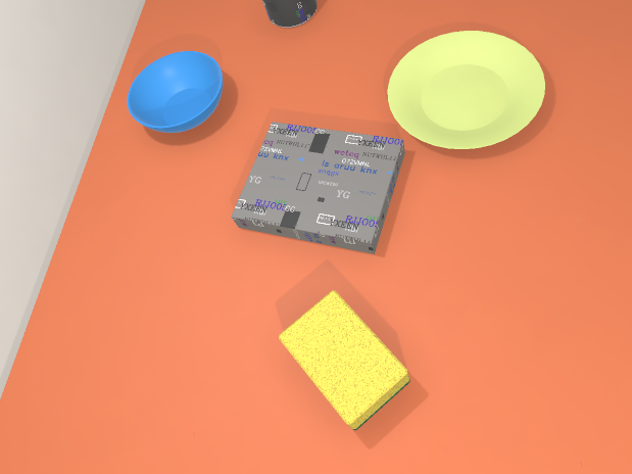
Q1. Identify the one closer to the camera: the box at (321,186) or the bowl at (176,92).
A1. box

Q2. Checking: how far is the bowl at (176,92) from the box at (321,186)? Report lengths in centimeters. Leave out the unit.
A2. 28.9

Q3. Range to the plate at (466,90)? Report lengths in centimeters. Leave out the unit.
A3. 66.5

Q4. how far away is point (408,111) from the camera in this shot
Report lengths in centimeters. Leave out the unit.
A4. 65.8

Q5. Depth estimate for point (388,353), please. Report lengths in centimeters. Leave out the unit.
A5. 50.0

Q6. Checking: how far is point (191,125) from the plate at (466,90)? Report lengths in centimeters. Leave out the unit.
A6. 34.6

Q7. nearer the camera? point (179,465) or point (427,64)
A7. point (179,465)

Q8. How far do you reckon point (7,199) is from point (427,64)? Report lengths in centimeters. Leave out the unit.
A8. 59.4

